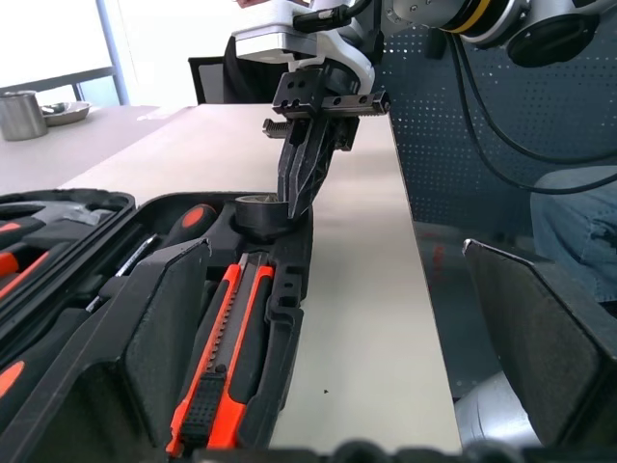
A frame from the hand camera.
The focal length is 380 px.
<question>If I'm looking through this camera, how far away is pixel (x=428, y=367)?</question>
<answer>Approx. 189 mm.</answer>
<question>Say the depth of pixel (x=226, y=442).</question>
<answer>Approx. 138 mm.</answer>
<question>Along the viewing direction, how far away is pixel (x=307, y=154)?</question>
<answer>Approx. 265 mm.</answer>
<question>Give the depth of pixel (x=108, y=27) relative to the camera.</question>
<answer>Approx. 1339 mm.</answer>
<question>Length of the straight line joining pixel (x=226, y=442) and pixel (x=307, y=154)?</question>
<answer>Approx. 184 mm.</answer>
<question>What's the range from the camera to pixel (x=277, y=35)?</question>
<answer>Approx. 216 mm.</answer>
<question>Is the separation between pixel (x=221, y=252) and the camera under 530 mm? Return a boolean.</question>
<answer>True</answer>
